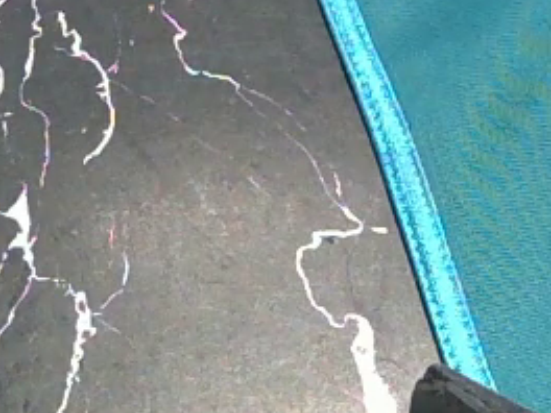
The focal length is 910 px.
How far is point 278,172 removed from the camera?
20.4cm

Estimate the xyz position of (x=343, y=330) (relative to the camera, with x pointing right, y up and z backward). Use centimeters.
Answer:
(1.3, -2.6, -19.1)

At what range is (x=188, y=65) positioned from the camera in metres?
0.212

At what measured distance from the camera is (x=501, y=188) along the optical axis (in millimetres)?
213

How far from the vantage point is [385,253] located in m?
0.201

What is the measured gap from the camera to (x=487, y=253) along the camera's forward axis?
205 millimetres

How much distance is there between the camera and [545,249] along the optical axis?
0.682ft

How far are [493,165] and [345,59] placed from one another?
4.2 centimetres

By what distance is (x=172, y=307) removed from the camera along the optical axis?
186mm

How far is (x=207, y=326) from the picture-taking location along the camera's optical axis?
186 mm

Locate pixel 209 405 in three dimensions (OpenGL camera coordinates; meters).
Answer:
(-0.014, -0.040, -0.179)

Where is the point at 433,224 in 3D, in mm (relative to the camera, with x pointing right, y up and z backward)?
(34, -4, -205)

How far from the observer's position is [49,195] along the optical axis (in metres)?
0.192
